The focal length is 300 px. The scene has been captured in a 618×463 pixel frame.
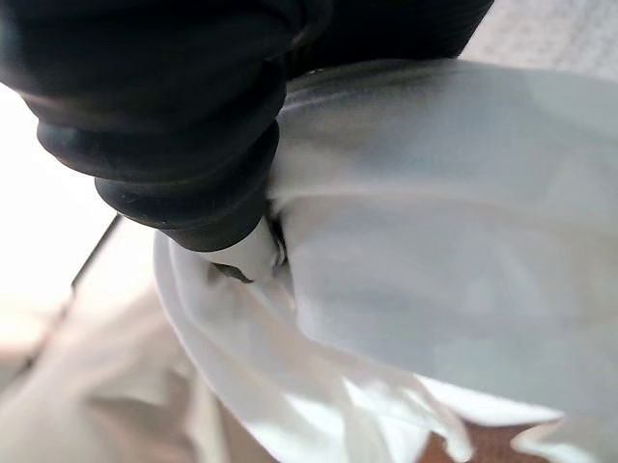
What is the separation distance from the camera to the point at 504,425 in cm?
16.1

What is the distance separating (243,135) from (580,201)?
0.088m

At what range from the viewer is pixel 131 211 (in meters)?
0.069

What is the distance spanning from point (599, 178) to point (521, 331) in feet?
0.152

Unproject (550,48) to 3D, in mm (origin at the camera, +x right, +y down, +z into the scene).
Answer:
(478, -371, 576)

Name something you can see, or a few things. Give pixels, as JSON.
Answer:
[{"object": "white garment", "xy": [435, 242]}]

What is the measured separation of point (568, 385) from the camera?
0.092 meters

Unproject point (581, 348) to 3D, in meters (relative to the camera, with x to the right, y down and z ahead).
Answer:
(0.082, 0.030, 0.088)

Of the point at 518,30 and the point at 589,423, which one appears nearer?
the point at 589,423

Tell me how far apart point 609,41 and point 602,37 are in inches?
0.79

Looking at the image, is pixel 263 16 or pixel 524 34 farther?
pixel 524 34

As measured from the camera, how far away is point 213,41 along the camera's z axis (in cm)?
4.6

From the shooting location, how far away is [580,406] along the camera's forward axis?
3.63 inches

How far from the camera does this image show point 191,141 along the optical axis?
59mm

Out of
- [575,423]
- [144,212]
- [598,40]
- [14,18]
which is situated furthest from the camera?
[598,40]

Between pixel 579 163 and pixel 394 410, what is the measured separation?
120 millimetres

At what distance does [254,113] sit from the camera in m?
0.064

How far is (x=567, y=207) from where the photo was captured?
3.24 inches
